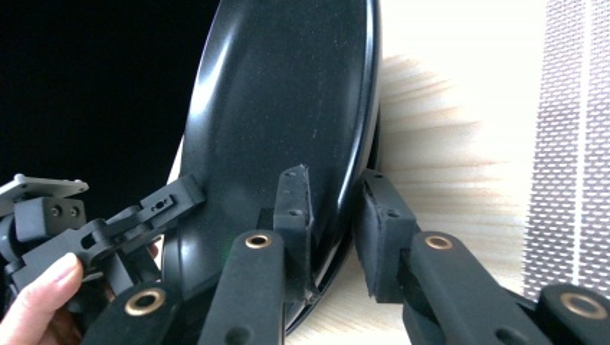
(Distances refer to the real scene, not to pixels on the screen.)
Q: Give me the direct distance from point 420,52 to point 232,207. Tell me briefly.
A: Estimated: 14.6cm.
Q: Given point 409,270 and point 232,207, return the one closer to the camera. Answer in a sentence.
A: I'd say point 409,270.
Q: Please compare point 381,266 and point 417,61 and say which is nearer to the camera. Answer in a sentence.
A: It's point 381,266.
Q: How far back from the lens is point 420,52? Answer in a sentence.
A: Its depth is about 16.3cm.
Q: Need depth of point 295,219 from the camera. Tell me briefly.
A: About 7.8cm.
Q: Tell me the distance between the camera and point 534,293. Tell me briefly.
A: 9.6cm from the camera.
